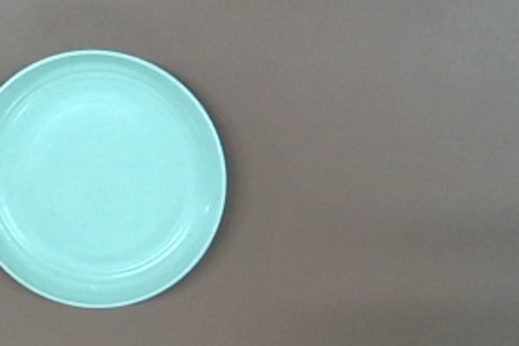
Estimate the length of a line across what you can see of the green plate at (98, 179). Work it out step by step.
Physical span ≈ 19.8 cm
Edges: (96, 51), (96, 307)
Span in pixels = 307 − 51 = 256 px
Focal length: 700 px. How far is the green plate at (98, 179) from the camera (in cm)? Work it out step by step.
Depth = focal length × physical span / span in pixels = 700 × 19.8 / 256 = 54.1 cm
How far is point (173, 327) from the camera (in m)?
0.57
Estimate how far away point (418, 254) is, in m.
0.56
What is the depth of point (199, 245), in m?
0.54
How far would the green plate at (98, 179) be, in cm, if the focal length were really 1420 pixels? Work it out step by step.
Depth = focal length × physical span / span in pixels = 1420 × 19.8 / 256 = 109.8 cm
